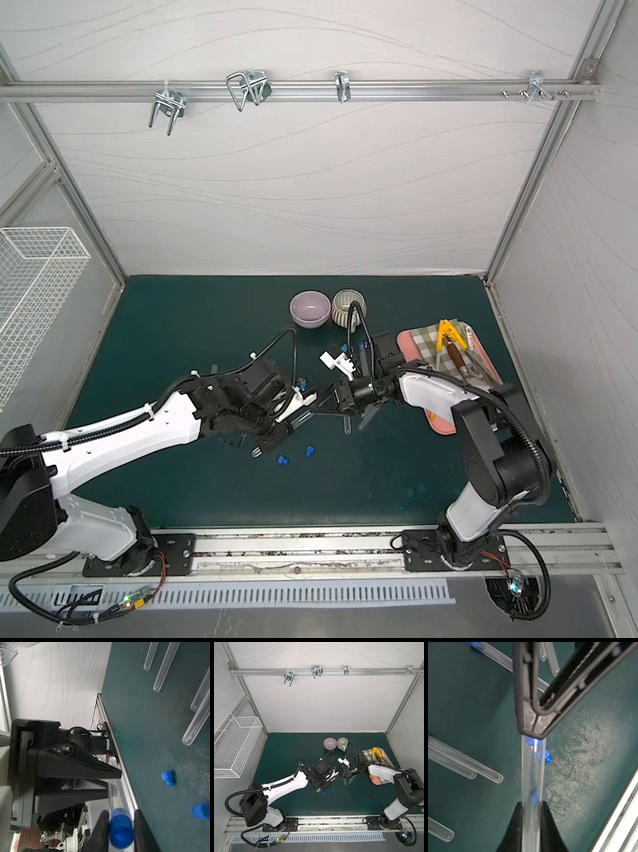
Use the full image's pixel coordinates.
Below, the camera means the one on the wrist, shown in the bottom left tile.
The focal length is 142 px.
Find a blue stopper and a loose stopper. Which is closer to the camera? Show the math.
Blue stopper: at (121, 830), depth: about 7.7 cm
Loose stopper: at (167, 778), depth: about 22.0 cm
Compare the depths: 7.7 < 22.0
Answer: blue stopper
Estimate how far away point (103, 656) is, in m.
0.599
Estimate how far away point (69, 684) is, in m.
0.629
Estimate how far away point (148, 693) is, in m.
0.303
